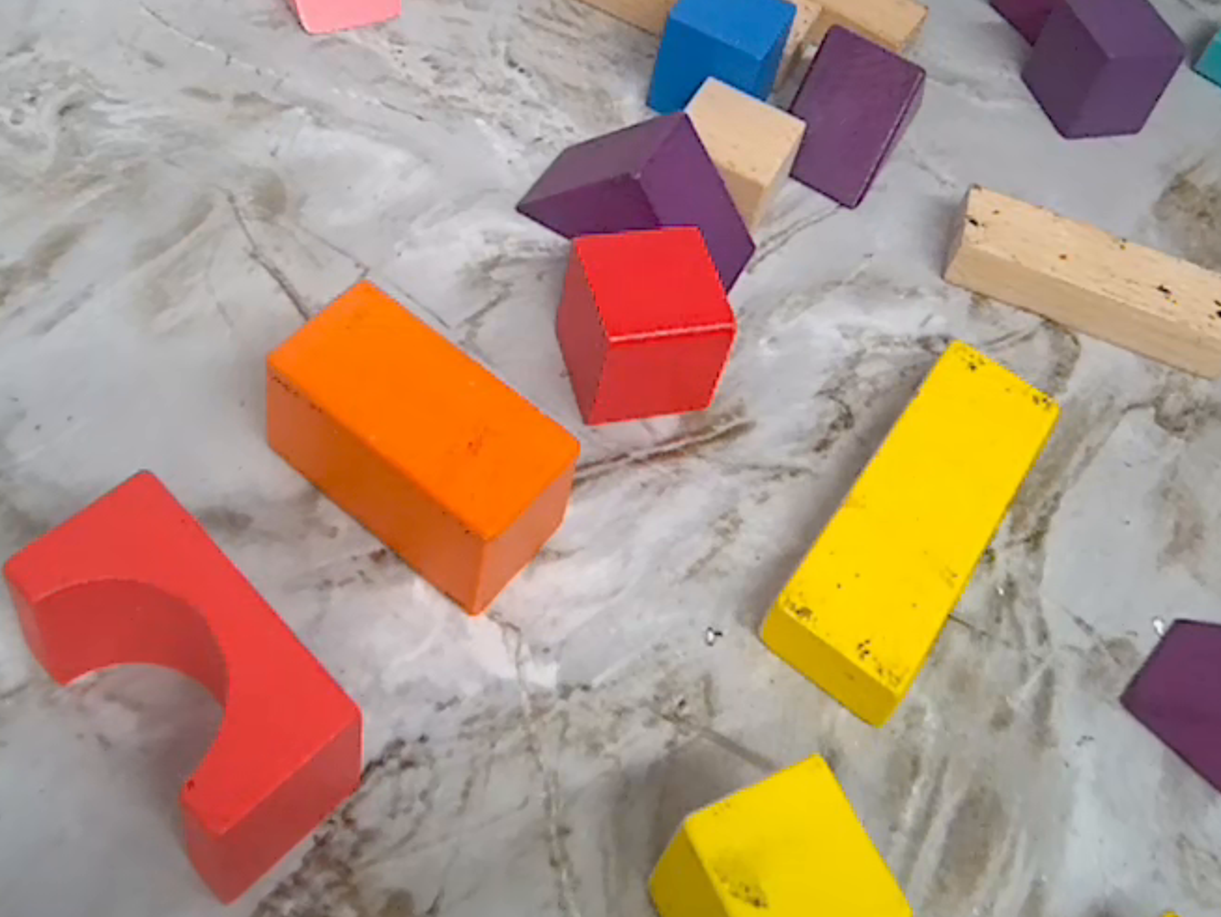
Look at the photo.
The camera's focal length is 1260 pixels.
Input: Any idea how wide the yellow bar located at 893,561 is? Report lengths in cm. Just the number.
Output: 2.8
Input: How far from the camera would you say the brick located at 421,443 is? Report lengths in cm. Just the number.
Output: 23.0
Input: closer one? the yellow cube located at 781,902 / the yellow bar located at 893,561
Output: yellow cube
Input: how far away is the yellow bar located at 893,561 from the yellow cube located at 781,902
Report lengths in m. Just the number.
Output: 0.076
